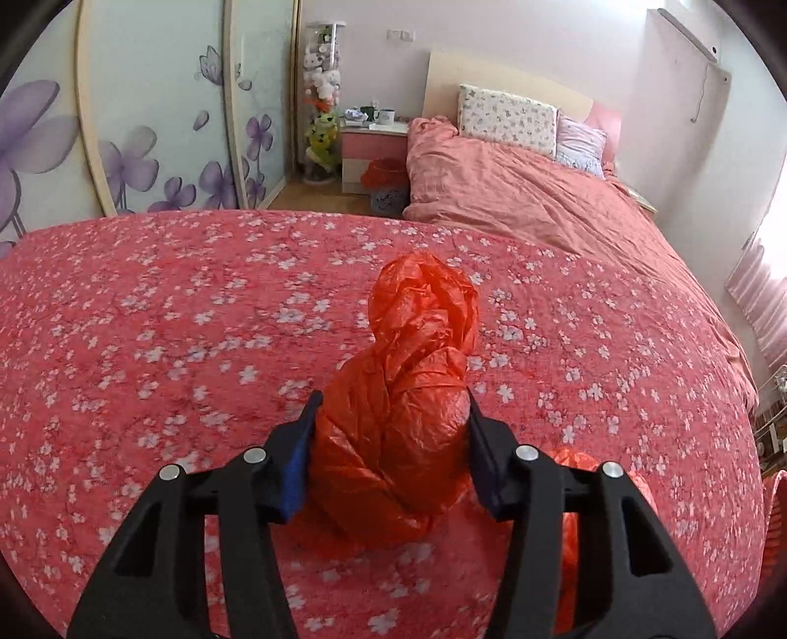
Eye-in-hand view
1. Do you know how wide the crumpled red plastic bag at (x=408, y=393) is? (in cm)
5.0
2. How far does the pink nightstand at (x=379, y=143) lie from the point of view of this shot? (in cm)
157.9
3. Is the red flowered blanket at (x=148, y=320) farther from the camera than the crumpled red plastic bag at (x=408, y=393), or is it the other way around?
red flowered blanket
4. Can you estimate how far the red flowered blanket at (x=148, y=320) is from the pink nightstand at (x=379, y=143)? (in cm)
177.4
